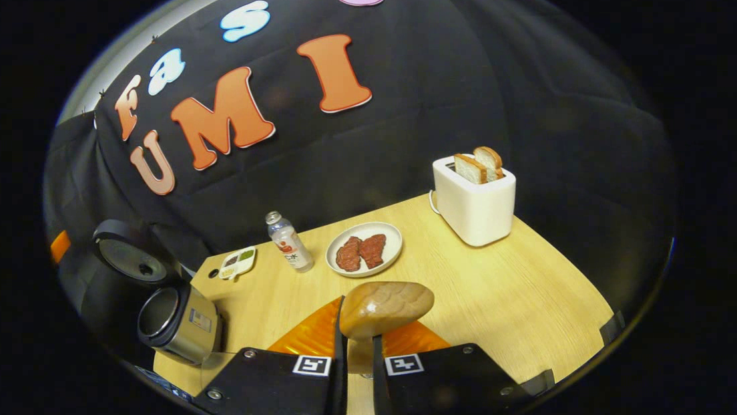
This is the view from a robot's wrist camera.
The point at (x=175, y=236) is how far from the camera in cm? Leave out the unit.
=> 65.0
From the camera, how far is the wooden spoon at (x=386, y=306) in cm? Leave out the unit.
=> 8.2
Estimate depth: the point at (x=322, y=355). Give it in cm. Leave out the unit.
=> 7.5
